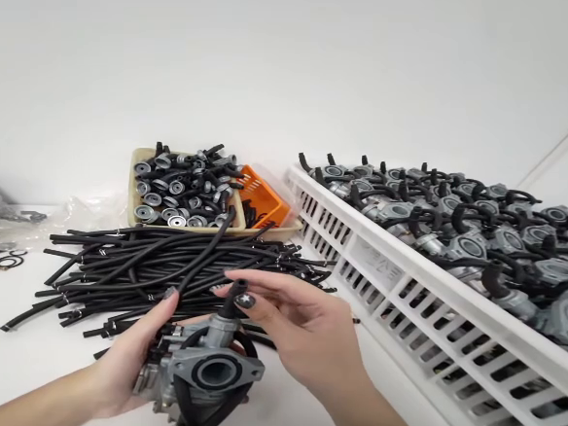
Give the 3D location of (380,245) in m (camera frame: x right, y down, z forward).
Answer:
(0.105, 0.050, 0.346)

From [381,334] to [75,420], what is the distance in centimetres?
30.7

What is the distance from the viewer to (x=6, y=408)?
145 millimetres

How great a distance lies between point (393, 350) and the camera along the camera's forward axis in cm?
32.3

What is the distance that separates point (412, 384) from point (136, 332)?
0.915 ft

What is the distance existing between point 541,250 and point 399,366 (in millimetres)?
234

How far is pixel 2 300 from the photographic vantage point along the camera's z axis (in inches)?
10.36

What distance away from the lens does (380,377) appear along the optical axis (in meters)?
0.305

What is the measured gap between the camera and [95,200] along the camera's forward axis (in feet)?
1.568

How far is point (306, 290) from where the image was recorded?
19.4 centimetres

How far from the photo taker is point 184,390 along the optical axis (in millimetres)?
156

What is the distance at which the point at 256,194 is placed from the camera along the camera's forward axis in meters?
0.563

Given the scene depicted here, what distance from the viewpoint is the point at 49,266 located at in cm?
33.0

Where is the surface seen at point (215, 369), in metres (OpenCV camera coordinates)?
(-0.043, 0.132, 0.172)

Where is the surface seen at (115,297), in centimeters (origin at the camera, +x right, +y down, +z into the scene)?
(-17.5, 11.5, 28.3)
